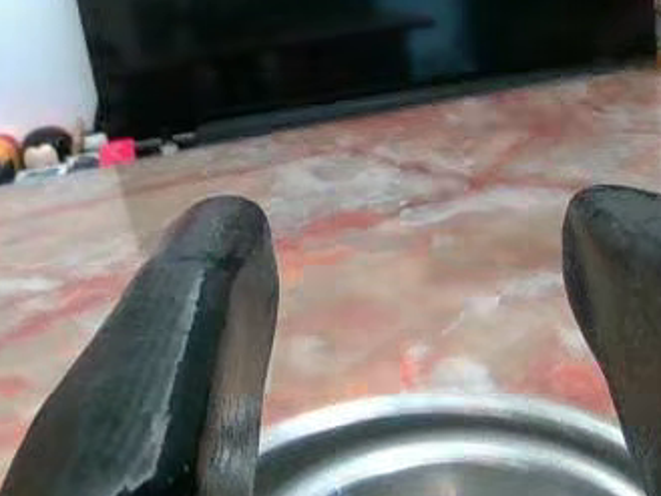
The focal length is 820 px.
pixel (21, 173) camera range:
140.4 cm.
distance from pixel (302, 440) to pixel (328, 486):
2.7 cm.
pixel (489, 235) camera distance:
54.2 cm.
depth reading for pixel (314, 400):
38.9 cm.
